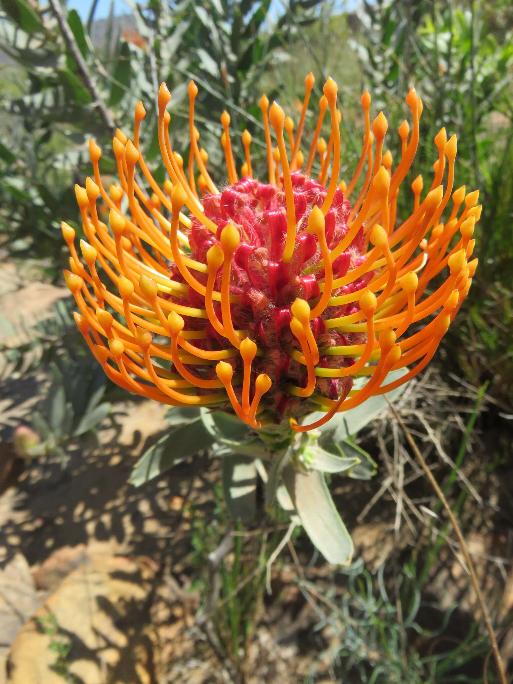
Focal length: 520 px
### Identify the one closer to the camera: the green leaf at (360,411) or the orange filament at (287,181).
The orange filament is closer.

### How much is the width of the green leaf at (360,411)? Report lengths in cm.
1.3 centimetres, roughly.

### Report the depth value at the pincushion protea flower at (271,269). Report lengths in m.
Approximately 0.128 metres.

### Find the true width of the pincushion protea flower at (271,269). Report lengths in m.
About 0.099 metres, judging by the image.

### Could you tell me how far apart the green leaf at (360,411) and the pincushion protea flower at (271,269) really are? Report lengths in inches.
approx 2.5 inches

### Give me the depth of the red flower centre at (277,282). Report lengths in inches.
5.0 inches.

